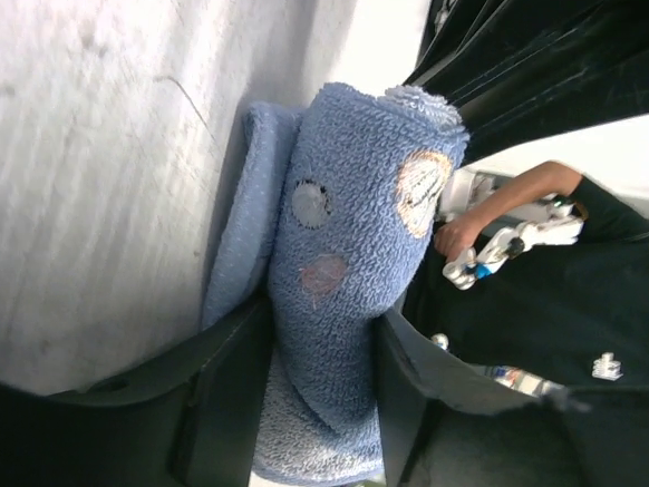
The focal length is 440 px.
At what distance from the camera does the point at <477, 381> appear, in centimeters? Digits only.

7.7

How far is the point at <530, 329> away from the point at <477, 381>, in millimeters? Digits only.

1031

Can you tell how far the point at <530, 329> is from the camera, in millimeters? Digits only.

990

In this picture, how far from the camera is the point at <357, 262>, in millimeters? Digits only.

114

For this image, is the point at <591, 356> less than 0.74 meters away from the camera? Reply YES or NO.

NO.

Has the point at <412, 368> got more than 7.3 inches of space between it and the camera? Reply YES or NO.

NO.

